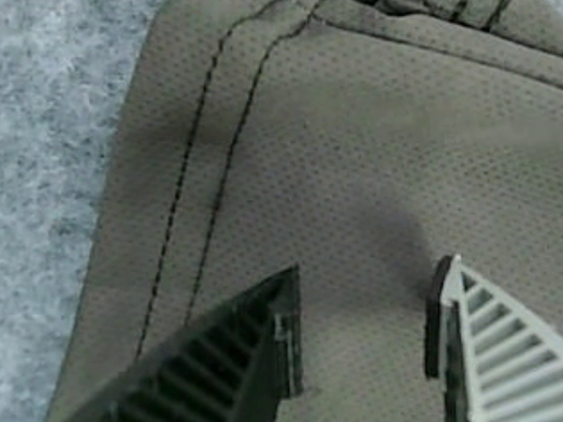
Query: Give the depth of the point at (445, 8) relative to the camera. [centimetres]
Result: 13.2 centimetres
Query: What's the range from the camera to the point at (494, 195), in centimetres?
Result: 13.6 centimetres
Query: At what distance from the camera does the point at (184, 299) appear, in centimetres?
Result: 13.6 centimetres
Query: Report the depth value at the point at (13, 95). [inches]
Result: 5.4 inches
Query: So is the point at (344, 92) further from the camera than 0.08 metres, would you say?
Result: Yes
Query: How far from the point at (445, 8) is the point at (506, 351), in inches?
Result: 2.4 inches
